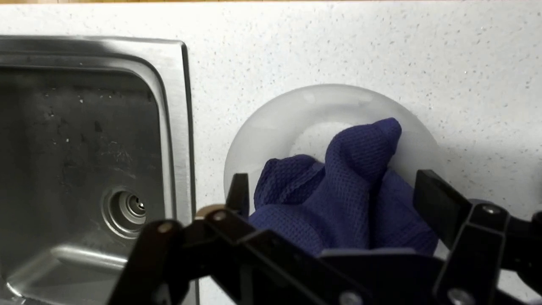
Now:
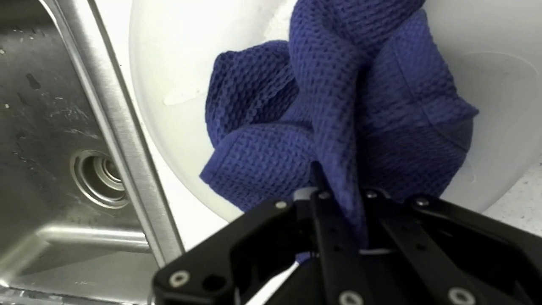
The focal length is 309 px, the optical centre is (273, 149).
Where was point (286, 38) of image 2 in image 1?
[308, 147]
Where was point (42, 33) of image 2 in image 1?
[120, 95]
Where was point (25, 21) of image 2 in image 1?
[110, 85]
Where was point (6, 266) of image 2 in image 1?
[20, 277]
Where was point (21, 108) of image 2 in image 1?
[78, 144]
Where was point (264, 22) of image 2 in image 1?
[296, 136]
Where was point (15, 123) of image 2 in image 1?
[68, 154]
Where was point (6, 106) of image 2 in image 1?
[67, 140]
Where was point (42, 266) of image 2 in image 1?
[52, 281]
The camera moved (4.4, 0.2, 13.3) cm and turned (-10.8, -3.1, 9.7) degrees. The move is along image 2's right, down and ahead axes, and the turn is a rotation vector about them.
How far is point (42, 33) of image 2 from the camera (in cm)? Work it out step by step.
Match in image 1: (120, 95)
Lens distortion: small
Without the rotation = (120, 95) rotated by (10.8, 3.1, -9.7) degrees = (122, 61)
Parallax in x = 122 - 42 = 80 px
Pixels from centre = 122 - 273 = -151 px
Depth = (focal length * move right - pixels from centre * move ahead) / parallax = (309 * 4.4 - (-151) * 13.3) / 80 = (1359.6 - (-2008.3)) / 80 = 3367.9 / 80 = 42.1 cm
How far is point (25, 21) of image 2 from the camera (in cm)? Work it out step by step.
Match in image 1: (110, 85)
Lens distortion: small
Without the rotation = (110, 85) rotated by (10.8, 3.1, -9.7) degrees = (110, 53)
Parallax in x = 110 - 25 = 85 px
Pixels from centre = 110 - 273 = -163 px
Depth = (focal length * move right - pixels from centre * move ahead) / parallax = (309 * 4.4 - (-163) * 13.3) / 85 = (1359.6 - (-2167.9)) / 85 = 3527.5 / 85 = 41.5 cm
